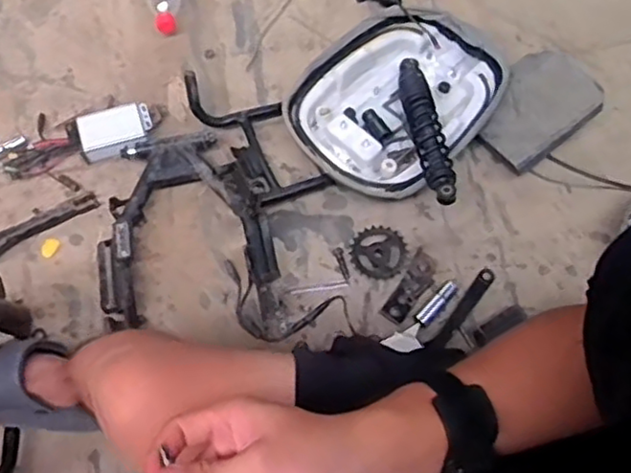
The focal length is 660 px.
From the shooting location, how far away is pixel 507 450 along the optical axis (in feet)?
1.40

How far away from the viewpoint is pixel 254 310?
0.95m

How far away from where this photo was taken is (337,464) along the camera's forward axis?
382 mm

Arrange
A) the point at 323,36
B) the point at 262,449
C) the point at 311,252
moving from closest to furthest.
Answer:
the point at 262,449, the point at 311,252, the point at 323,36

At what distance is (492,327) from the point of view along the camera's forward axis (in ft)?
2.97

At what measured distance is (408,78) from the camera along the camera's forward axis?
3.328ft

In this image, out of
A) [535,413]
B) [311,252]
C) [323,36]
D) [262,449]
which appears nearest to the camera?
[262,449]

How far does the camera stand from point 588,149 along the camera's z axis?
1.05 meters

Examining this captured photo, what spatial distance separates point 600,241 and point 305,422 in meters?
0.74

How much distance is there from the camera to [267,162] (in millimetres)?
1045

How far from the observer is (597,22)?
1.09 meters

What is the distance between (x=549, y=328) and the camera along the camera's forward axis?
0.45m

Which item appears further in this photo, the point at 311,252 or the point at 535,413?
the point at 311,252

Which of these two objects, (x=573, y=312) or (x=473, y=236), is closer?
(x=573, y=312)

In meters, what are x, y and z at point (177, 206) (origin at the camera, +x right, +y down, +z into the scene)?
(-0.213, -0.047, 1.022)

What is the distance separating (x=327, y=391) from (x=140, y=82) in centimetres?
77.9

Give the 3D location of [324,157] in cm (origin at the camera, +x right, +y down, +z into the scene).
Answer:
(1.3, -12.0, 100.3)

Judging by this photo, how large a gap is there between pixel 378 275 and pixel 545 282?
0.25 metres

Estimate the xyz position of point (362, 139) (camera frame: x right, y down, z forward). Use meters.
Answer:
(0.071, -0.148, 1.000)

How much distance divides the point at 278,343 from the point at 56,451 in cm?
32.1

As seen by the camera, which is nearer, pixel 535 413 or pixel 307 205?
pixel 535 413

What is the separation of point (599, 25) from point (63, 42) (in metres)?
0.91

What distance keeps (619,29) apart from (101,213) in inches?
35.47
